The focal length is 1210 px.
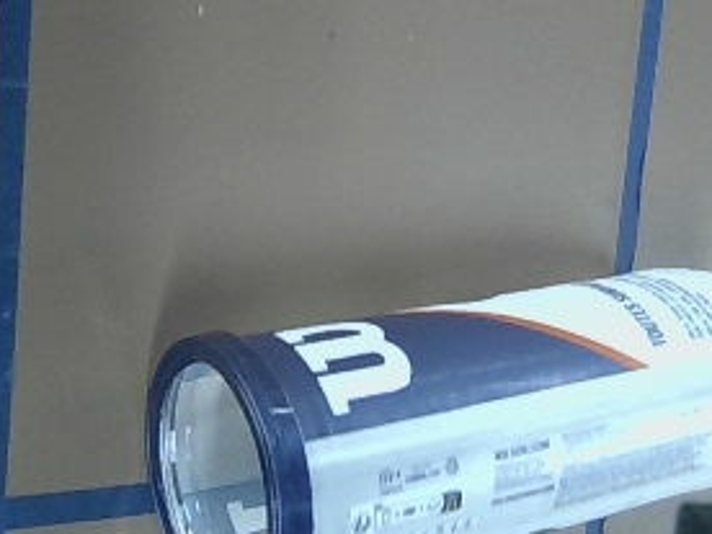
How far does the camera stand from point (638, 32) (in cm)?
45.0

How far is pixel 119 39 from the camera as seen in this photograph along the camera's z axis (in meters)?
0.334

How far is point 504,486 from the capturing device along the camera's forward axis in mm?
335

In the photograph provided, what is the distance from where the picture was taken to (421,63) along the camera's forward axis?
39.6cm

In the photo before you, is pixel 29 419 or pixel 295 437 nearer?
pixel 295 437

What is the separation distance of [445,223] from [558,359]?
0.076 m

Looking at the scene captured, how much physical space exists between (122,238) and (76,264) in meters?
0.016

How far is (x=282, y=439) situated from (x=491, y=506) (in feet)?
0.230

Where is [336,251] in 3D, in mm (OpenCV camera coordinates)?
(-6, -5, 388)

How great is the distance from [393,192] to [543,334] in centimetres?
7.2

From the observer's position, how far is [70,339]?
339 millimetres

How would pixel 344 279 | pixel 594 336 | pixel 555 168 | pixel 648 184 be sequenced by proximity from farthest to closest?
1. pixel 648 184
2. pixel 555 168
3. pixel 344 279
4. pixel 594 336

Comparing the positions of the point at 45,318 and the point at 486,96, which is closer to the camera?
the point at 45,318

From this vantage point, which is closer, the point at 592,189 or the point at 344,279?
the point at 344,279

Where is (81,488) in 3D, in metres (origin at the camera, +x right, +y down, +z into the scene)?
(-0.080, 0.065, 0.348)

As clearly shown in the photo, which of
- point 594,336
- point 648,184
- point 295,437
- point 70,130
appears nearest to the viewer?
point 295,437

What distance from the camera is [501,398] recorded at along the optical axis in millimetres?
336

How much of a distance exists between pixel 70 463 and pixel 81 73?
11.2 centimetres

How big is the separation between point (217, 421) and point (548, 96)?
0.564 ft

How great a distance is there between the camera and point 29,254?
32.8 centimetres

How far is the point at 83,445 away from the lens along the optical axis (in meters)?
0.347

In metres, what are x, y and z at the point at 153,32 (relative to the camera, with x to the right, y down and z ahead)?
(-0.058, -0.067, 0.340)

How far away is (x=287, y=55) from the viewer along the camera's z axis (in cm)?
36.6
